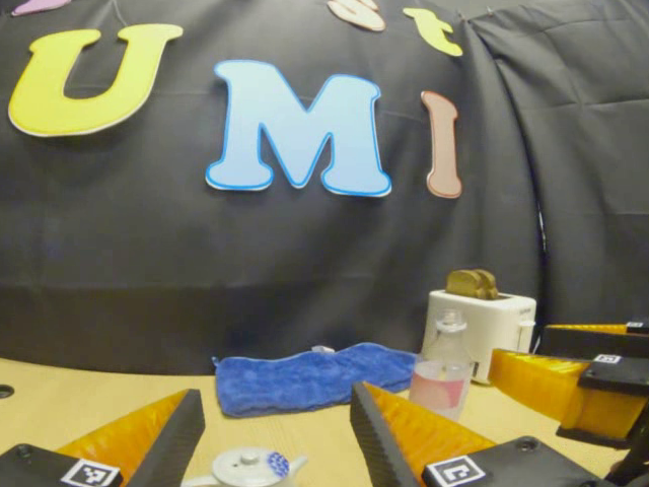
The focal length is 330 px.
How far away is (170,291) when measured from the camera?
624 millimetres

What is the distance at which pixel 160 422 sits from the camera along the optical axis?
103 mm

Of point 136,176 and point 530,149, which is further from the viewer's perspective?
point 530,149

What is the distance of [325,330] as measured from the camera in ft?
2.472

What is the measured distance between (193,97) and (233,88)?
107mm

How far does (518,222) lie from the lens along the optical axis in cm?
110.3

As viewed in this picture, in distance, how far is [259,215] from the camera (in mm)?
697

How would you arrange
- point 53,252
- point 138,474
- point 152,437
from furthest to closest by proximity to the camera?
point 53,252 → point 152,437 → point 138,474

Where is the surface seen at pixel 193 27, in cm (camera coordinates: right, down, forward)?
(-33.7, -69.9, 66.8)

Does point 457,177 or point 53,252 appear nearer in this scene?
point 53,252

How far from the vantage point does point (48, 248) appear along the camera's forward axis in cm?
53.0

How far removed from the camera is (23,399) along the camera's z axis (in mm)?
355

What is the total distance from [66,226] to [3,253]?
206mm

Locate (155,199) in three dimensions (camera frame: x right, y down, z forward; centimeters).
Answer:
(-35.5, -10.9, 61.5)

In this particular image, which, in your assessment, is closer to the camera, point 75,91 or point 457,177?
point 75,91

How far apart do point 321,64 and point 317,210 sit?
50.2cm

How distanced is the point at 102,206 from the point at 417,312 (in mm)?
854

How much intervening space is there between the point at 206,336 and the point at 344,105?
75.9 centimetres

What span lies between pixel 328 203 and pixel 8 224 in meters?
0.792

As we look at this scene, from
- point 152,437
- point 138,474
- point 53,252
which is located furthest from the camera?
point 53,252

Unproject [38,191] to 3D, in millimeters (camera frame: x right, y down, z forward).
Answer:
(-648, -144, 520)

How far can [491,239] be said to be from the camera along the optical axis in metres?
1.045

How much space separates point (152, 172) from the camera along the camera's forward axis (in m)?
0.613
